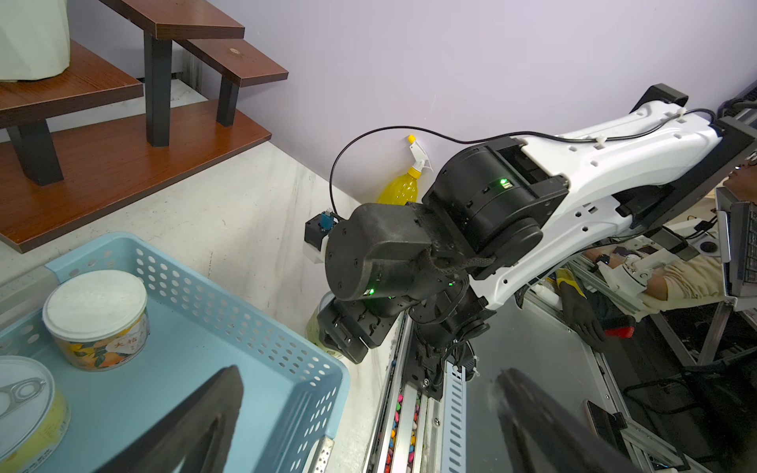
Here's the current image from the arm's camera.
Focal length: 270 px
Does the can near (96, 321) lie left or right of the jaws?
From what I can see, left.
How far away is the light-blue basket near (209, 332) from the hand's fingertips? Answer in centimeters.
32.1 centimeters from the fingertips.
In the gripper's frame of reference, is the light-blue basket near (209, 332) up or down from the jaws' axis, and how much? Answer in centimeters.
You'd move 16.6 centimeters down.
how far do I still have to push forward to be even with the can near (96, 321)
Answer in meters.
0.112 meters.
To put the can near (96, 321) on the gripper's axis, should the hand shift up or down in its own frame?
The gripper should go down.
